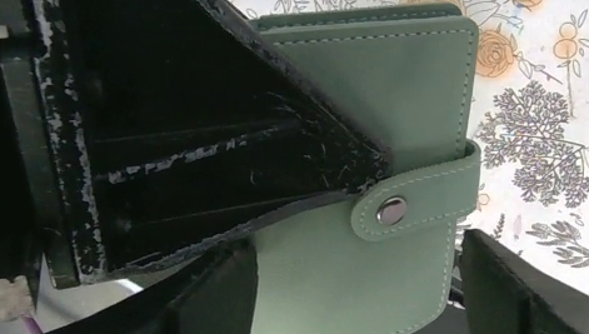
(1) The spot at x=249, y=135: more than 20 cm from the lens or not? Reply YES or NO.
Solution: NO.
(2) The holder located at x=377, y=95: more than 8 cm from the lens or not? Reply YES or NO.
Solution: YES.
(3) The spot at x=51, y=167: more than 18 cm from the lens or not? Reply YES or NO.
Solution: NO.
